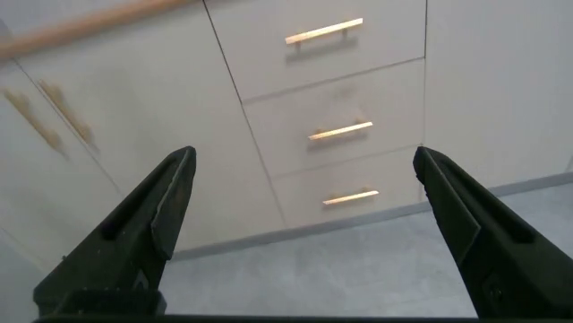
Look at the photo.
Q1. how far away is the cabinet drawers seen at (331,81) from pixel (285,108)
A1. Approx. 0.120 m.

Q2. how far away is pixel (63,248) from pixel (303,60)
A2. Approx. 0.922 m.

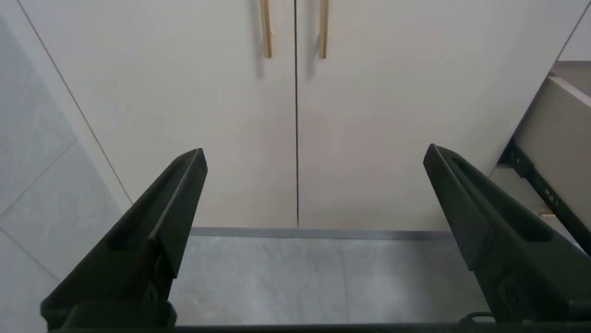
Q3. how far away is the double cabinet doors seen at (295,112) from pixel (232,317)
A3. Approx. 0.503 m.

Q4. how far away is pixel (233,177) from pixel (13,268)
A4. Approx. 0.384 m.

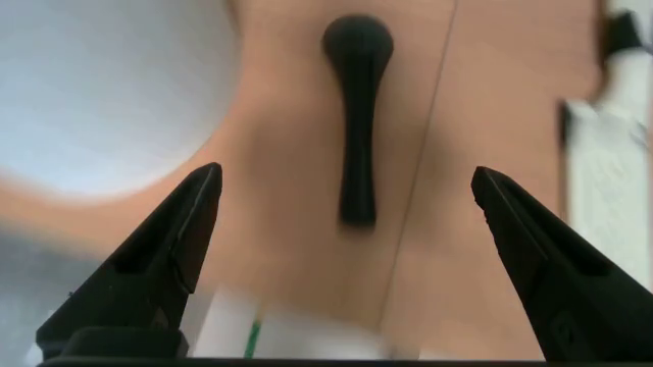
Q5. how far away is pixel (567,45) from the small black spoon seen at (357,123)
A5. Approx. 0.177 m.

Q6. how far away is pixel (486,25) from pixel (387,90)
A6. Approx. 0.097 m.

